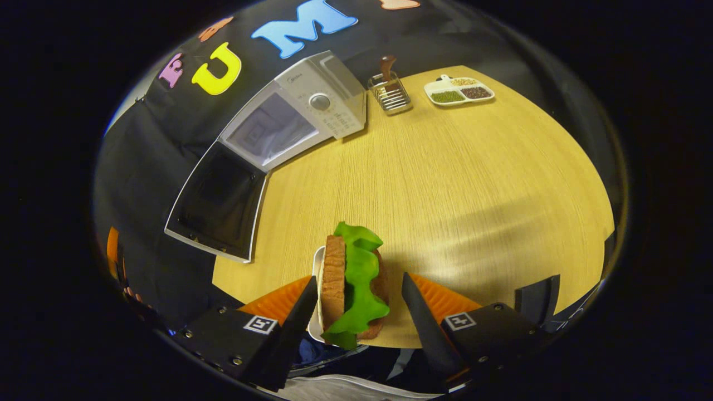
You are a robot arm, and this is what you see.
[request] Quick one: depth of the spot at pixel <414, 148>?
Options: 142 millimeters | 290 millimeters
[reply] 290 millimeters
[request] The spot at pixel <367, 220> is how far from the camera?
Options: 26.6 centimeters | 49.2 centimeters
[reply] 26.6 centimeters
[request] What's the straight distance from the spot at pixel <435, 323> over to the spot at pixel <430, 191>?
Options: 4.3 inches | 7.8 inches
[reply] 7.8 inches
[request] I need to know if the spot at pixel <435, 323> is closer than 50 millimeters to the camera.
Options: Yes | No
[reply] No
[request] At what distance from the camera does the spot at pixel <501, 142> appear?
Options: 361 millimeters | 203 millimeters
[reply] 203 millimeters
